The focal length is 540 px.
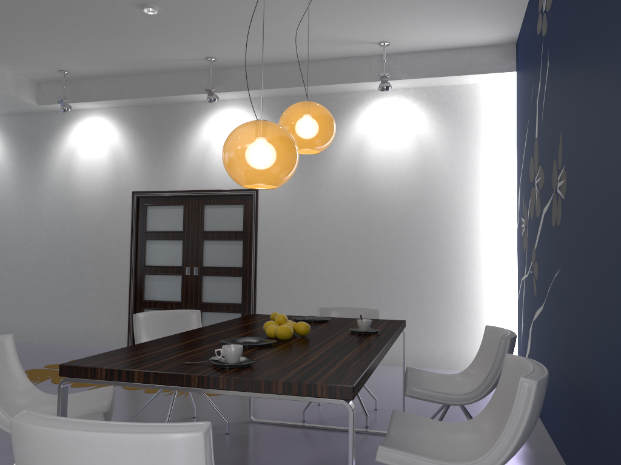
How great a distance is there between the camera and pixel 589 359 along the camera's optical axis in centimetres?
265

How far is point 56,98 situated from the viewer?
280 inches

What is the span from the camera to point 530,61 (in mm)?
4637

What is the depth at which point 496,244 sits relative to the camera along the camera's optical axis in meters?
5.89

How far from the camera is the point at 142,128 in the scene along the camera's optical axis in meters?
7.10

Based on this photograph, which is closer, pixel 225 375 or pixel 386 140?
pixel 225 375

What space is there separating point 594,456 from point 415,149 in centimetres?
414

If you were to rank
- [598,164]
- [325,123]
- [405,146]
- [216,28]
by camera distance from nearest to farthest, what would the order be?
[598,164] < [325,123] < [216,28] < [405,146]

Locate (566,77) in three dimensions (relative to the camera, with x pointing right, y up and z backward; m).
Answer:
(1.51, 0.92, -3.19)

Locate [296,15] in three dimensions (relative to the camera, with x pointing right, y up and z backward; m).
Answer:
(-0.13, 2.05, -5.08)

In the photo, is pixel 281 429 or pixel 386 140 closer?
pixel 281 429

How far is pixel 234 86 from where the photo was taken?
254 inches

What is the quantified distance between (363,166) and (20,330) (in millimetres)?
5207

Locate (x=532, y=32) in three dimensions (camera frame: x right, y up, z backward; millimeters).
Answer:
(1860, 1672, -4500)

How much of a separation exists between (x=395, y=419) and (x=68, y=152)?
651cm

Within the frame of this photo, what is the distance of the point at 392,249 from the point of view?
20.3 ft

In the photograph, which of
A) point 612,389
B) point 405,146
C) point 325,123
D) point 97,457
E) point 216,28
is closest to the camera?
point 97,457

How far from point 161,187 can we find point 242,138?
16.1 ft

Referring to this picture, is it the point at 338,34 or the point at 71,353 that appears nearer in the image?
the point at 338,34

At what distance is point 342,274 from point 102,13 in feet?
12.1

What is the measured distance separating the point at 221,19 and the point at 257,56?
96 cm

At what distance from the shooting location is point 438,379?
3275mm

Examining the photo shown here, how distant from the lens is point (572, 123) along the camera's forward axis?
3.01 m
